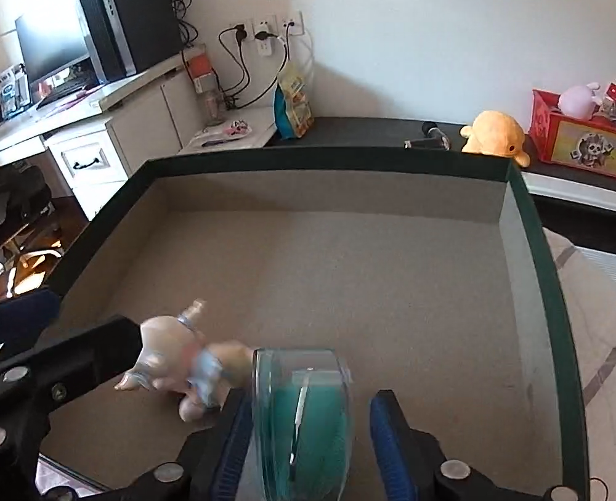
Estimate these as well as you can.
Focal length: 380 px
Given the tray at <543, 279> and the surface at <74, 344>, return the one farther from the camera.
The more distant is the tray at <543, 279>.
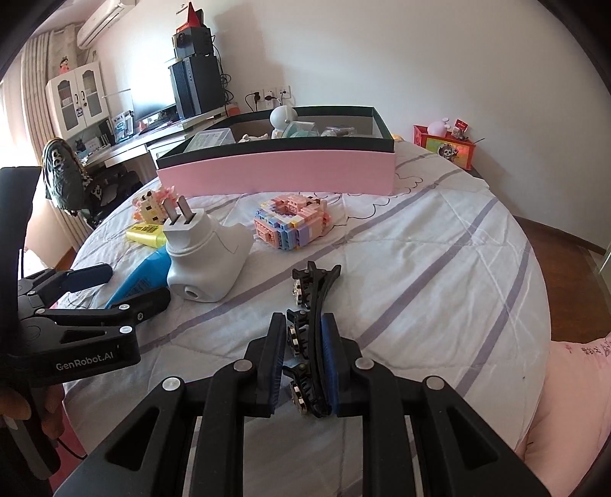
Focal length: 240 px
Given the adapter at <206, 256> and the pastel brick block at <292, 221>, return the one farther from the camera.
The more distant is the pastel brick block.
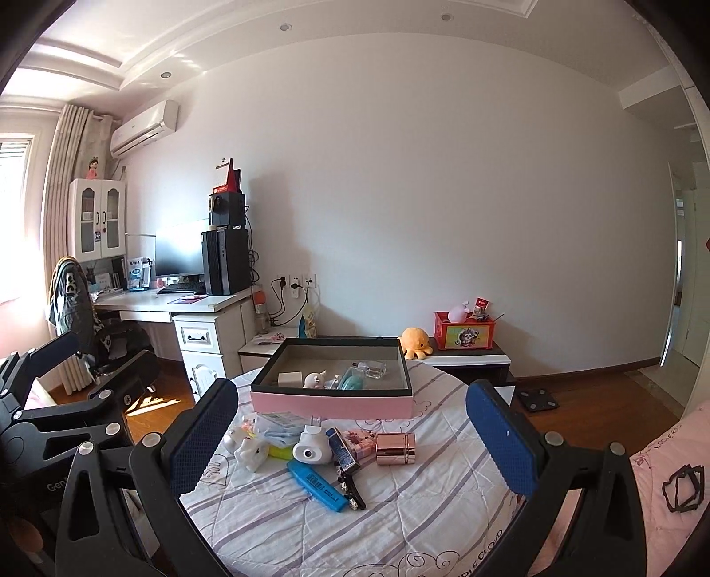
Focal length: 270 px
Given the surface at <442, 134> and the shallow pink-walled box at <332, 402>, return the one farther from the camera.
The more distant is the surface at <442, 134>.
